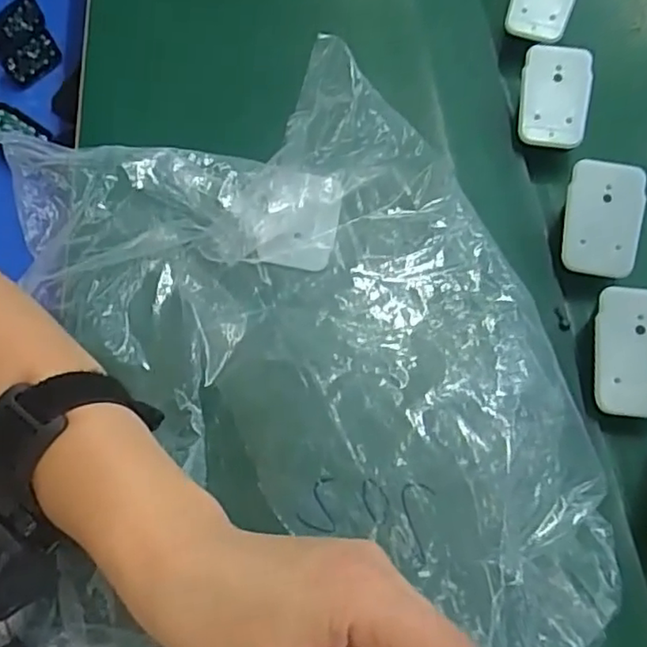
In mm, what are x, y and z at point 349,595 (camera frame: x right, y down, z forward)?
(9, 87, 201)

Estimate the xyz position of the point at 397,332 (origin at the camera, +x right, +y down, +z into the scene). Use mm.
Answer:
(36, 4, 309)

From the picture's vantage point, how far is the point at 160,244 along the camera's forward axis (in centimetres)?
35.8

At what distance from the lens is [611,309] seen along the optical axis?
13.35 inches

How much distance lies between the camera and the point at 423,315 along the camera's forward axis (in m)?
0.32

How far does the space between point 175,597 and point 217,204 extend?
222 mm

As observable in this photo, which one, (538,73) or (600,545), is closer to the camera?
(600,545)

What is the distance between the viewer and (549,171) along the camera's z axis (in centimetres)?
41.5

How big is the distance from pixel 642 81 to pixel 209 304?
14.22 inches

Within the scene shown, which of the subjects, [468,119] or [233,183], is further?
[468,119]

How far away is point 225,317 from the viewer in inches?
14.12

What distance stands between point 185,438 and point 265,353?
0.06 meters

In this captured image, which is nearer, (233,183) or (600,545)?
(600,545)

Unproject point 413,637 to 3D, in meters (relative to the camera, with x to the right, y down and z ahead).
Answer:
(0.028, 0.098, 0.196)

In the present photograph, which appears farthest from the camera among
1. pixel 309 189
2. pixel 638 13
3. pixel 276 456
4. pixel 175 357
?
pixel 638 13

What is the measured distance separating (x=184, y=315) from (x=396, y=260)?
0.397 feet

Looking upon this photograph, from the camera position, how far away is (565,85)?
0.41 metres

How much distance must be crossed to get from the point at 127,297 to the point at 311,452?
136 millimetres

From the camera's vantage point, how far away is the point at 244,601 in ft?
0.66

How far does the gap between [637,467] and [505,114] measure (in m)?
0.26

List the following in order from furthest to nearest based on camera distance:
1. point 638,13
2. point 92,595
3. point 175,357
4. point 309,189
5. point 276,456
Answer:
point 638,13
point 309,189
point 175,357
point 276,456
point 92,595

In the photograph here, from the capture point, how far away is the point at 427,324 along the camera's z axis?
0.31m

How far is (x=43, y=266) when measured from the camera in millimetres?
370
